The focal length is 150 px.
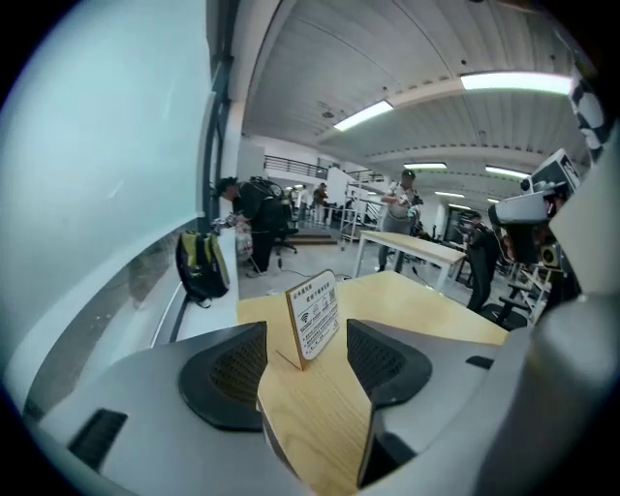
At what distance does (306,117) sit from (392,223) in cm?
271.1

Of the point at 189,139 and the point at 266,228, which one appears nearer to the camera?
the point at 189,139

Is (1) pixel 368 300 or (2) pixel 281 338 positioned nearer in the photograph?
(2) pixel 281 338

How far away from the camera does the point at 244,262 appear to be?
213.9 cm

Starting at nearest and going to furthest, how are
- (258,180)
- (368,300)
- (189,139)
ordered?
(368,300) < (189,139) < (258,180)

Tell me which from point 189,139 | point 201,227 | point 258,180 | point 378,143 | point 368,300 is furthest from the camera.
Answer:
point 378,143

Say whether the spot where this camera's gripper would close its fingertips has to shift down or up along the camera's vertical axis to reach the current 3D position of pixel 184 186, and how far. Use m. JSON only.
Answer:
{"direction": "up", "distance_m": 0.508}

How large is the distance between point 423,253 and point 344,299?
1.058 m

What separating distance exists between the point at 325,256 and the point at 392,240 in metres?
1.772

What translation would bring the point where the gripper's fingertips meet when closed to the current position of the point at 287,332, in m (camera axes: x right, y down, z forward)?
(-0.047, 0.097, 0.142)

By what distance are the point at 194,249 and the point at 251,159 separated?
77.88 inches

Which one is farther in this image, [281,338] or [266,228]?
[266,228]

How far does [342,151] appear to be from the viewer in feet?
12.351

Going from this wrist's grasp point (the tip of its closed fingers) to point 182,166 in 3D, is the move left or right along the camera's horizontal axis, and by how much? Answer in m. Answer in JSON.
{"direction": "left", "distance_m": 0.830}

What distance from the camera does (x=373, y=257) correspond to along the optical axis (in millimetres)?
3249

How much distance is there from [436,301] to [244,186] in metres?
1.786

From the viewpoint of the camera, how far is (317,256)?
2892mm

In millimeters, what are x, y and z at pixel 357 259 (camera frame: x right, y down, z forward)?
(592, 90, 1702)

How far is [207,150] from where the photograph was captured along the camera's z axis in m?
1.051

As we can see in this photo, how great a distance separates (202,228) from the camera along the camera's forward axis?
49.04 inches

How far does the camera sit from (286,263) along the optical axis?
236.9 centimetres

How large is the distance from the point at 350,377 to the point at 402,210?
227.8cm

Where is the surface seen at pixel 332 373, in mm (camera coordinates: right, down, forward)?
(37, 185, 184)

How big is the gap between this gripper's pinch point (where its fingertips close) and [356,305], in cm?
27.4

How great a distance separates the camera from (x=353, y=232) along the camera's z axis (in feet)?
14.320

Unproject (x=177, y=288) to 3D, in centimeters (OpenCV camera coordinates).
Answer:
(-77.8, 21.8, 69.4)

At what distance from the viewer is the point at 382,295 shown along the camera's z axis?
0.395 meters
